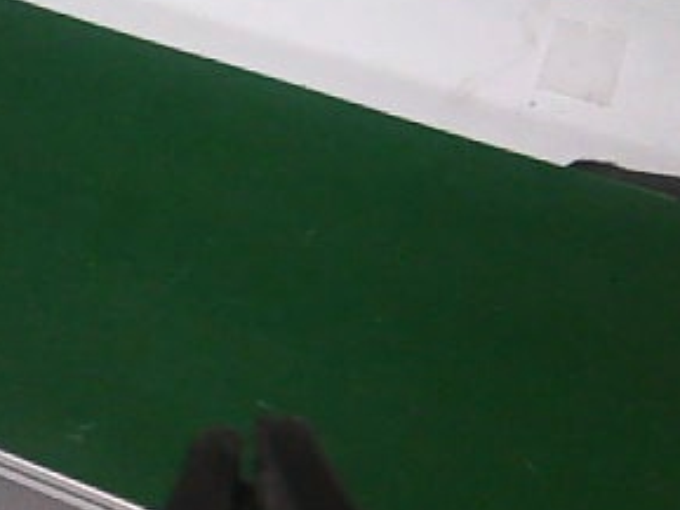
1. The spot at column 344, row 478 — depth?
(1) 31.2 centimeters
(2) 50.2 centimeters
1
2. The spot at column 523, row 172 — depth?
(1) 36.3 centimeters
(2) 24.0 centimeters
1
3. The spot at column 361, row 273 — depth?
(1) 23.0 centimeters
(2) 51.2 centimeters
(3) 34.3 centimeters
3
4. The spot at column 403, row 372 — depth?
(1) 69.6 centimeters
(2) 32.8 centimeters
2
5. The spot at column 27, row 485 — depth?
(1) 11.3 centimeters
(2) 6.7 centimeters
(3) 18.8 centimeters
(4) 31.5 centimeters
4
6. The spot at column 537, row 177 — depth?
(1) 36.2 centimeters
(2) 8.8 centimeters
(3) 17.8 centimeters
1
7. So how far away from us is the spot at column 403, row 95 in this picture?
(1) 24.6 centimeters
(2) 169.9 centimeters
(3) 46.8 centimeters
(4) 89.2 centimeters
3
